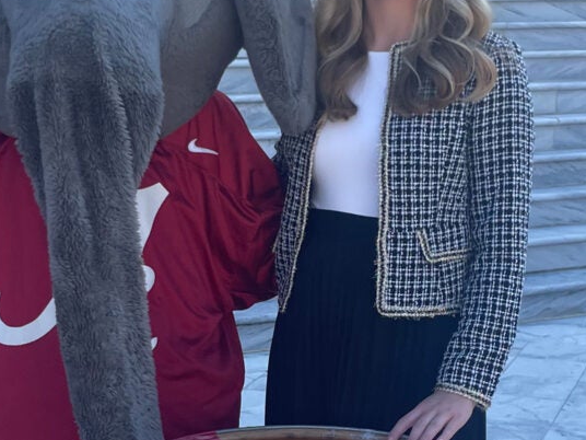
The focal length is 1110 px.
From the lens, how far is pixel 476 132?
6.10 feet

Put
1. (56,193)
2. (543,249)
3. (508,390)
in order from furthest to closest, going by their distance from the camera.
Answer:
1. (543,249)
2. (508,390)
3. (56,193)

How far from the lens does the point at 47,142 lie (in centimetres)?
120

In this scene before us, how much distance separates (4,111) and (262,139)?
12.9 ft

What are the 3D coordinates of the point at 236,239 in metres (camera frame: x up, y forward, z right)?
(-0.03, 1.77, -0.09)

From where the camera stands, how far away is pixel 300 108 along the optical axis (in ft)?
5.18

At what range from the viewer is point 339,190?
1935mm

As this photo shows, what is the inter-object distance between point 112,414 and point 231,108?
647mm

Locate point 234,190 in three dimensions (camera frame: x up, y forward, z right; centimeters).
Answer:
(5, 173, -9)

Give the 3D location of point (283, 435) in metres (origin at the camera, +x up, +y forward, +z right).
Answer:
(-0.29, 1.51, -0.01)

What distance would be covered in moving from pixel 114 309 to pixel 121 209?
11 cm

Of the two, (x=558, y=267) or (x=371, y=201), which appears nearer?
(x=371, y=201)

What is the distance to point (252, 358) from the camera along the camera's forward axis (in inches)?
181

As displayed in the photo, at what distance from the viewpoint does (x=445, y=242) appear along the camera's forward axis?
6.26 feet

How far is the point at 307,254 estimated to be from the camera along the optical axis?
76.6 inches

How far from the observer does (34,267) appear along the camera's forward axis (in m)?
1.49

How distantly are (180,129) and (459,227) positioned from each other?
565 mm

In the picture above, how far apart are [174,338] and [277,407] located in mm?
500

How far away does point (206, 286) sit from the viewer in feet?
5.49

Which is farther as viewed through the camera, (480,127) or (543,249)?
(543,249)

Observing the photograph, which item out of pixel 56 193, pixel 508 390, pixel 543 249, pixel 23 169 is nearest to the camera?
pixel 56 193

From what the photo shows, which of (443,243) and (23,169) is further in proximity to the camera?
(443,243)

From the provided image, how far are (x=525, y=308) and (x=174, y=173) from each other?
3717mm
